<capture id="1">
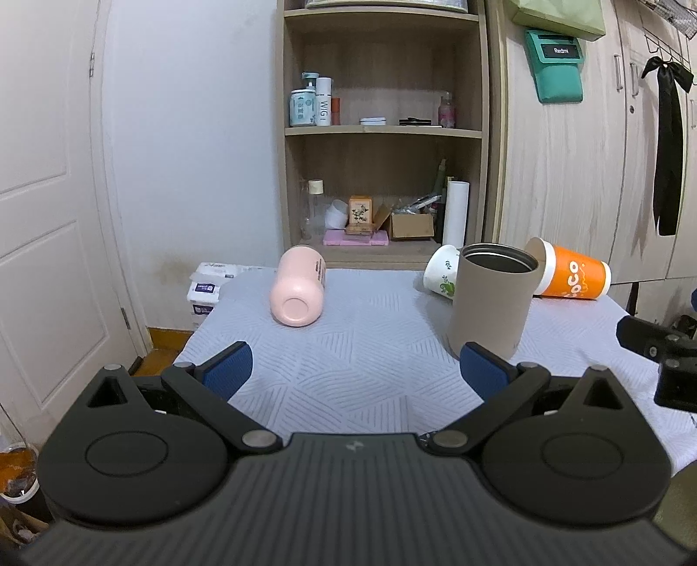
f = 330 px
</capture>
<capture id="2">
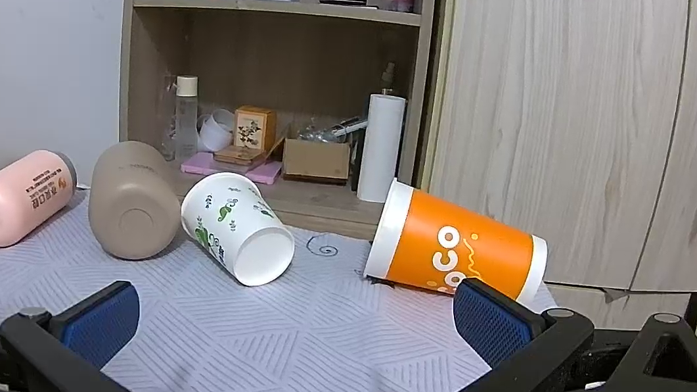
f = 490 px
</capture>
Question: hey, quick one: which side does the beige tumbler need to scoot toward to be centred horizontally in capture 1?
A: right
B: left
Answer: B: left

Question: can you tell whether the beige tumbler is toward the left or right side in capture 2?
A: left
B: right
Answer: A: left

